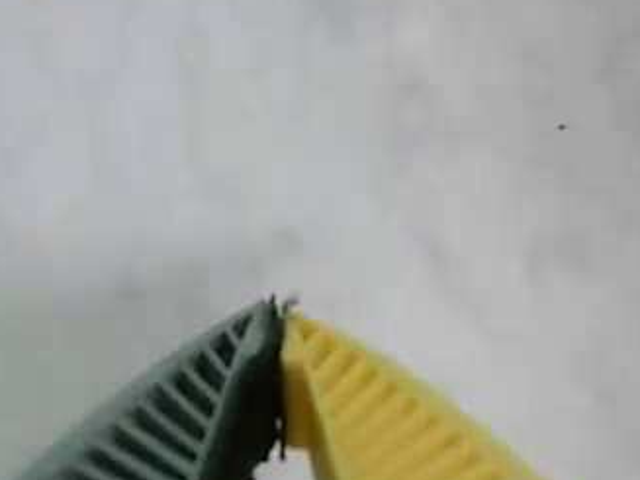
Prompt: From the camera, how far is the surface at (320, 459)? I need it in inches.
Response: 4.3 inches.

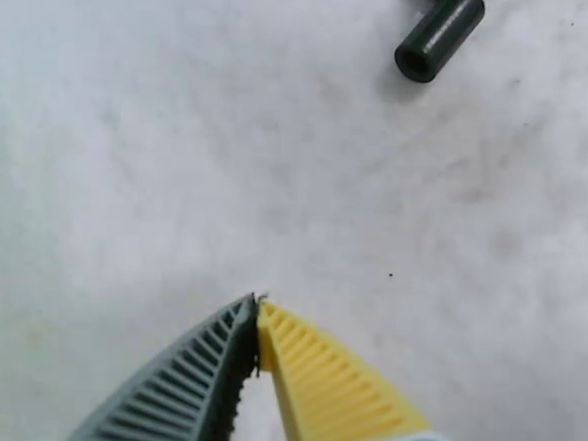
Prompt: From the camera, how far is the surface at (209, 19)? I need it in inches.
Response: 7.3 inches.

